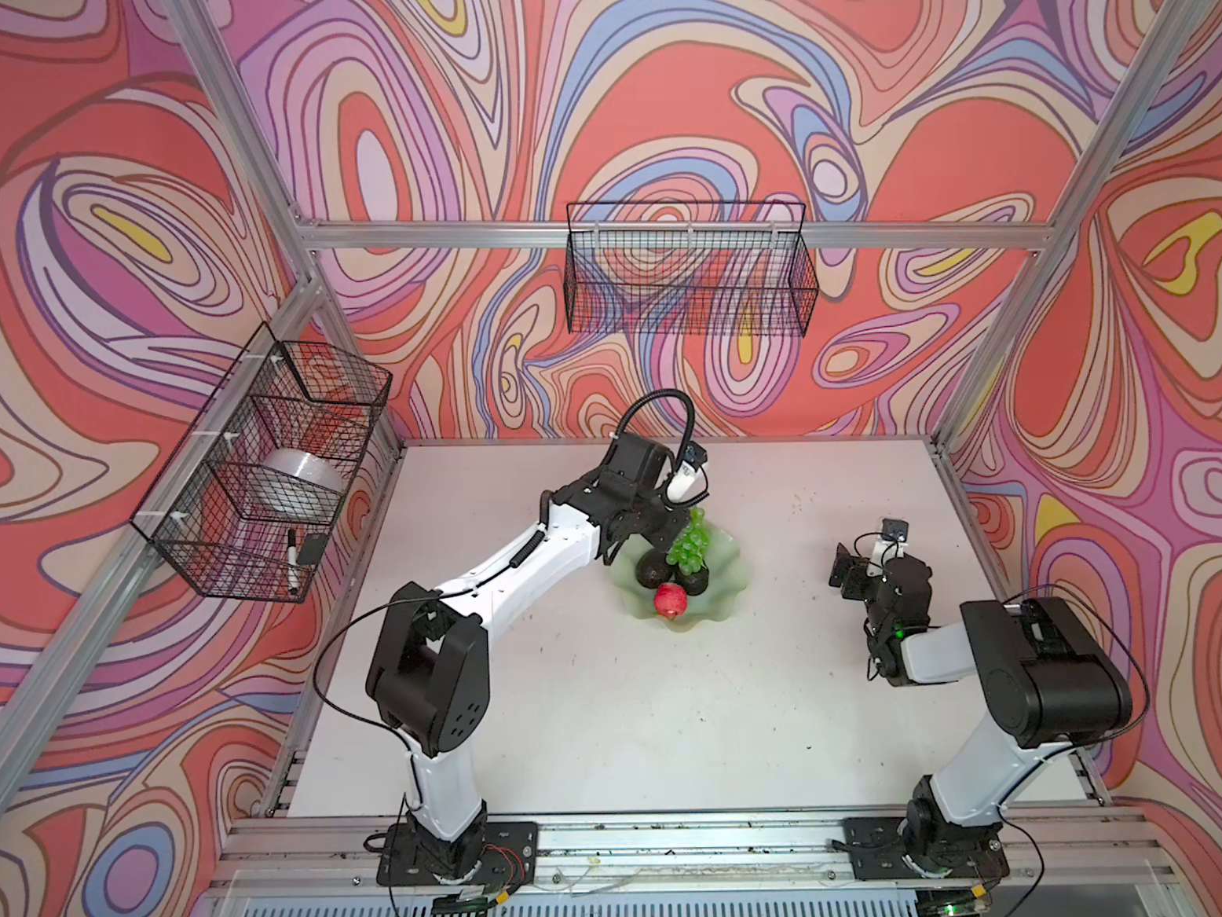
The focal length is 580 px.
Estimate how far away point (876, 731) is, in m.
0.855
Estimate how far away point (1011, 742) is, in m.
0.525
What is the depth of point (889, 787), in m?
0.820
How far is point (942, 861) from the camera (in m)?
0.695
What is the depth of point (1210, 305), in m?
0.675
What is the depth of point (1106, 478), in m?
0.836
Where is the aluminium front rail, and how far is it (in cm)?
(750, 861), 74.8 cm
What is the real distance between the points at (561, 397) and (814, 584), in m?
0.619
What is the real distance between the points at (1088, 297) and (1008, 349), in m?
0.208
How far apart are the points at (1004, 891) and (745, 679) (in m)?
0.402
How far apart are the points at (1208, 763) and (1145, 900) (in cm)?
19.9
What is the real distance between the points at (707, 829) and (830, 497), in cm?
64.7
